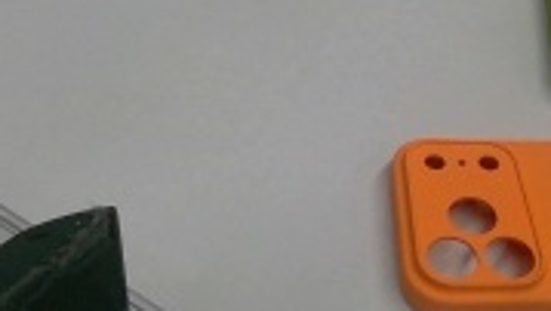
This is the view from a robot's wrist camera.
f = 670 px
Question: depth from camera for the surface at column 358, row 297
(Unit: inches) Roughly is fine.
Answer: 9

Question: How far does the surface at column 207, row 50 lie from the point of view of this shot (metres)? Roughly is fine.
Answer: 0.32

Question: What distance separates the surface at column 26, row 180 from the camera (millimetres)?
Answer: 261

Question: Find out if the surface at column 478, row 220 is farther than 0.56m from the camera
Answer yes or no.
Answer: no

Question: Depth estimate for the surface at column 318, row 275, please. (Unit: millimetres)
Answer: 223

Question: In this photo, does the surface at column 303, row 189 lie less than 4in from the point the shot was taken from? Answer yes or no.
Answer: no

